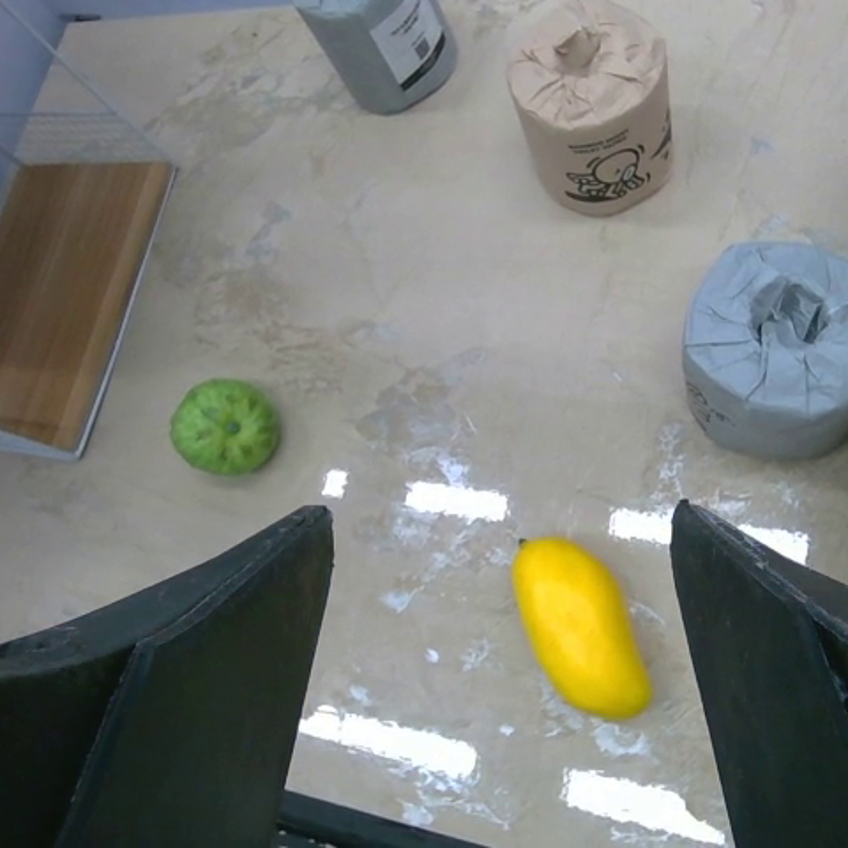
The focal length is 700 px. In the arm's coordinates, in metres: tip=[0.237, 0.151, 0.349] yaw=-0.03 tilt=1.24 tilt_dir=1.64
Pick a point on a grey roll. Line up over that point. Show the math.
Grey roll: at (792, 345)
Where the gripper would land: (628, 626)
Gap right in the picture ≈ 0.101 m
Gap up in the picture ≈ 0.136 m
Picture right, in the arm's axes = (cos(yaw), sin(yaw)) = (cos(-0.03), sin(-0.03)) = (1.000, -0.030)
Picture up, in the arm's axes = (-sin(yaw), cos(yaw)) = (0.030, 1.000)
Move = gap right × picture right + gap up × picture up = 0.101 × (1.000, -0.030) + 0.136 × (0.030, 1.000) = (0.105, 0.133) m
Goal = tip + move = (0.237, 0.151) + (0.105, 0.133) = (0.342, 0.284) m
Length of the move = √(0.105² + 0.133²) = 0.169 m
Lined up already (within 0.02 m)? 0.169 ≥ 0.02, so no
